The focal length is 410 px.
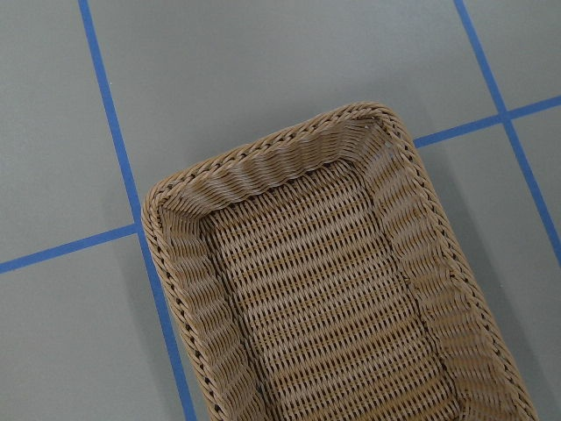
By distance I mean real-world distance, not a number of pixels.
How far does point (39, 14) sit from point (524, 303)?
1.975 ft

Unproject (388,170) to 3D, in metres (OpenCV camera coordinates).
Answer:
(0.102, -0.039, 0.382)

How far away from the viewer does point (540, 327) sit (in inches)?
15.83

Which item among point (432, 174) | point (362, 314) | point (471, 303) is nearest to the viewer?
point (471, 303)

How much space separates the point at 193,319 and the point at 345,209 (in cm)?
17.8

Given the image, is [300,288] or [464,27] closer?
[300,288]

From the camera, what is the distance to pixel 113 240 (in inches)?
16.31

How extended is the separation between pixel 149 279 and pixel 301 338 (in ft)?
0.53

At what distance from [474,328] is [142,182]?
34.3cm

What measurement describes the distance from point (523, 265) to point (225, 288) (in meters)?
0.30

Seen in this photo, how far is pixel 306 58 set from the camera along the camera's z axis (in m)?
0.45

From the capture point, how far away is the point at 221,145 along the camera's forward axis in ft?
1.41

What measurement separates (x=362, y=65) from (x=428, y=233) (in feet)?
0.67

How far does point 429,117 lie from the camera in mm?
436

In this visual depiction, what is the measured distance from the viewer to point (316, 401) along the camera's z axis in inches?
14.86

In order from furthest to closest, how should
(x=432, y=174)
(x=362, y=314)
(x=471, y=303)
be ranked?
1. (x=432, y=174)
2. (x=362, y=314)
3. (x=471, y=303)

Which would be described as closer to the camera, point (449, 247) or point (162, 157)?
point (449, 247)

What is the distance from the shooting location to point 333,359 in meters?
0.38

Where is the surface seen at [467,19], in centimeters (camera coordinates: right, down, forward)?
(20.9, -21.5, 45.3)

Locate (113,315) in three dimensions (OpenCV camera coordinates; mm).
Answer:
(-165, 102, 403)

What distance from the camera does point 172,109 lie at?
436 millimetres

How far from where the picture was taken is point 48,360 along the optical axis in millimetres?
396
